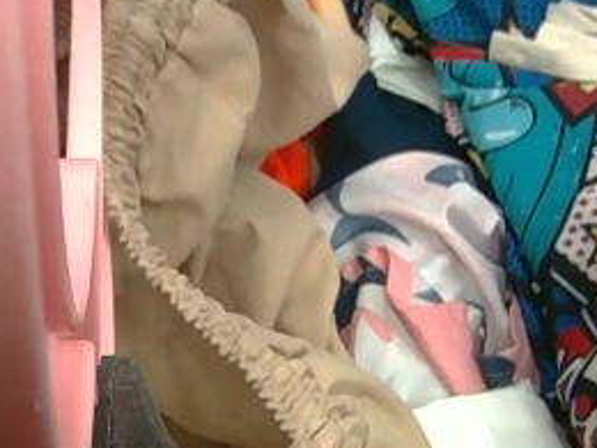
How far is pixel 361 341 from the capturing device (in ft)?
1.382

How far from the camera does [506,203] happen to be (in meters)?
0.451

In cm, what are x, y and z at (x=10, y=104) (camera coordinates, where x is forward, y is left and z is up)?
(5.4, 1.6, 0.7)

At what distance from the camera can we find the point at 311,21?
0.361 metres

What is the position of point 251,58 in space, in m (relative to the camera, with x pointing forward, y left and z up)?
(0.349, 0.018, 0.057)

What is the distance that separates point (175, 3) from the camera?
12.07 inches

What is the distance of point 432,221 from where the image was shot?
43.6cm

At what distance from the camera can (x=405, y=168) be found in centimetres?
45.4

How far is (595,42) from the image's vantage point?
476 millimetres

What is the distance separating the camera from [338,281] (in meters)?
0.426

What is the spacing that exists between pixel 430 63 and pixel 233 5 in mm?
230

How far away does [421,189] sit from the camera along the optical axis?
0.447 metres

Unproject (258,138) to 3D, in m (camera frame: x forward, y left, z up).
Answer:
(0.388, 0.017, 0.033)
